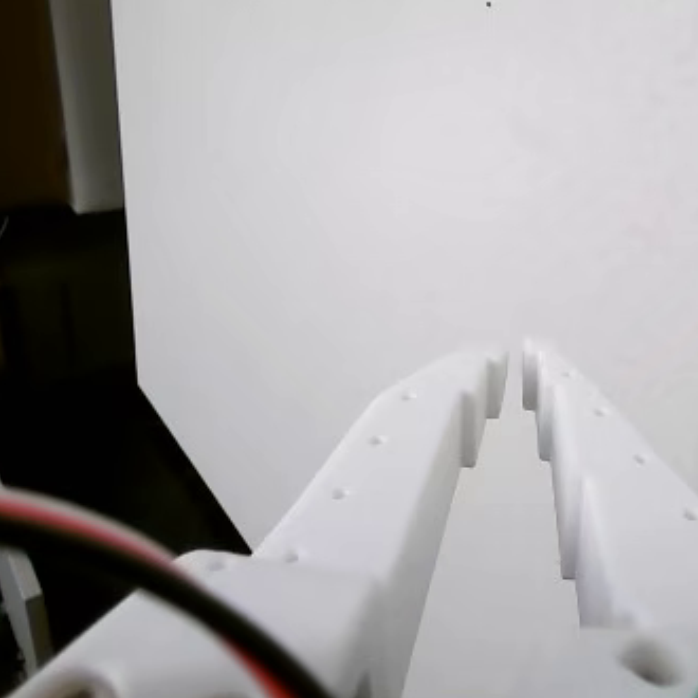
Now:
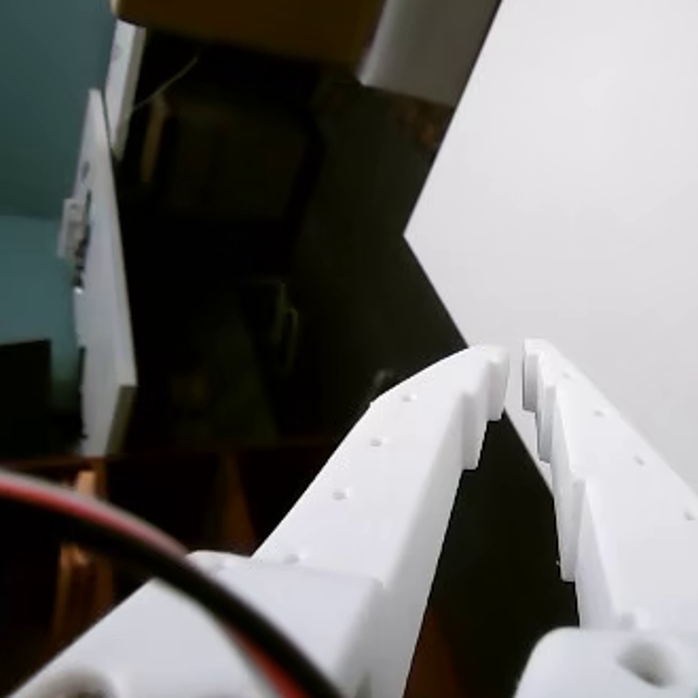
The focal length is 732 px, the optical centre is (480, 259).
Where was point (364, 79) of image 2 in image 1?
[77, 207]
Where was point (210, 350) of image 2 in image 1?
[135, 508]
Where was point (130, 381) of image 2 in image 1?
[34, 592]
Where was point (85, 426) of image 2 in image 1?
[18, 647]
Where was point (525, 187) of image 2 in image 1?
[203, 300]
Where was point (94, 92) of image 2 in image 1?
out of view
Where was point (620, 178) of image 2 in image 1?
[267, 266]
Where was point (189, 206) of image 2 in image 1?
[58, 369]
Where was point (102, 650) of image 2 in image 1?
on the gripper
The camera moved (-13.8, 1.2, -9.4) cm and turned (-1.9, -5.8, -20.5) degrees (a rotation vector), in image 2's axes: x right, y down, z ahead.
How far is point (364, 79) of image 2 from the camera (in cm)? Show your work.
Match in image 1: (77, 207)
Lens distortion: small
Corrected for the turn = (77, 207) rotated by (1.9, 5.8, 20.5) degrees = (211, 66)
Disparity in x = 211 - 364 = -153 px
Pixels from centre = 211 - 480 = -269 px
Depth = (focal length × move right - pixels from centre × move ahead) / disparity = (732 × (-13.8) - (-269) × (-9.4)) / (-153) = (-10101.6 - 2528.6) / (-153) = -12630.2 / (-153) = 82.6 cm
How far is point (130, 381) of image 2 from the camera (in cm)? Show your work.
Match in image 1: (34, 592)
Lens distortion: small
Corrected for the turn = (34, 592) rotated by (1.9, 5.8, 20.5) degrees = (57, 394)
Disparity in x = 57 - 130 = -73 px
Pixels from centre = 57 - 480 = -423 px
Depth = (focal length × move right - pixels from centre × move ahead) / disparity = (732 × (-13.8) - (-423) × (-9.4)) / (-73) = (-10101.6 - 3976.2) / (-73) = -14077.8 / (-73) = 192.8 cm
